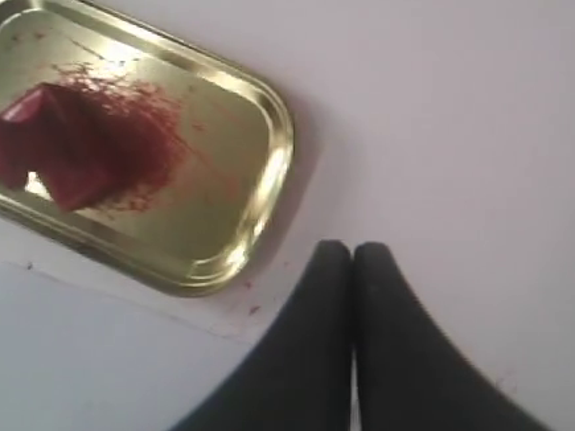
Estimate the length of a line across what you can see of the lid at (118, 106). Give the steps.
Physical size ≈ 8.4 cm
Edges: (58, 241), (154, 29)
Size in the image = √((154 - 58)² + (241 - 29)²) = 233 px
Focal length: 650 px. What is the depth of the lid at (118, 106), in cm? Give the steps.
Distance = focal length × physical size / size in the image = 650 × 8.4 / 233 = 23.4 cm
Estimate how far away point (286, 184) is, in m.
0.230
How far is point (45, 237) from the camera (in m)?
0.238
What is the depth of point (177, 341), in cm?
23.4
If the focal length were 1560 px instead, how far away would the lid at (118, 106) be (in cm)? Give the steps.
Distance = focal length × physical size / size in the image = 1560 × 8.4 / 233 = 56.2 cm
